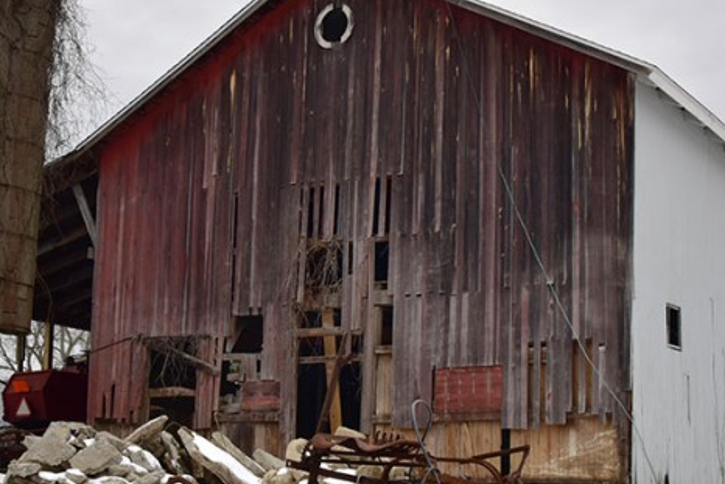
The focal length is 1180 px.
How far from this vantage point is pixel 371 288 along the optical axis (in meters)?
15.6

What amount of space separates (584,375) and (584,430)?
64 cm

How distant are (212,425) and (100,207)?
14.7 ft

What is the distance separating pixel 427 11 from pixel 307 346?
15.6 feet

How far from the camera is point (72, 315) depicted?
22834mm

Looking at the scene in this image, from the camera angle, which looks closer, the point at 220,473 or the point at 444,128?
the point at 220,473

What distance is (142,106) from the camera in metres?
18.0

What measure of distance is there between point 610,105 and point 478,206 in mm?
1990

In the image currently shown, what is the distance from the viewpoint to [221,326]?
54.6ft

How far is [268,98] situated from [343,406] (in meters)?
4.55

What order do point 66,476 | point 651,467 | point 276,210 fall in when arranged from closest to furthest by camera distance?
point 66,476
point 651,467
point 276,210

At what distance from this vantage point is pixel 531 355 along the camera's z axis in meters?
14.4

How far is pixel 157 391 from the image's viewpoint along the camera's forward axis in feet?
56.2

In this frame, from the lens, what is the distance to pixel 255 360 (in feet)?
53.6

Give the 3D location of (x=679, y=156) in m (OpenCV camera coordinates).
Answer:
(4.07, -1.08, 15.71)

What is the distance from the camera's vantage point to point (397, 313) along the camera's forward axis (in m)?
15.4

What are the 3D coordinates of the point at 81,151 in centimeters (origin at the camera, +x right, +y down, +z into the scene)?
(-446, -143, 1871)

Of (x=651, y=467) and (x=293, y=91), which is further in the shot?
(x=293, y=91)

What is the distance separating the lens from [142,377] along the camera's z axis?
17276 millimetres

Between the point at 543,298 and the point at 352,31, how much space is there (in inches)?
184

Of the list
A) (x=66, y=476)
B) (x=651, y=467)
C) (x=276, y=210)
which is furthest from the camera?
(x=276, y=210)

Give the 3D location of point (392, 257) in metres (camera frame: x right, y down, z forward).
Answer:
(0.39, 0.21, 15.54)

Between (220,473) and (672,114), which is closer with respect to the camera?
(220,473)
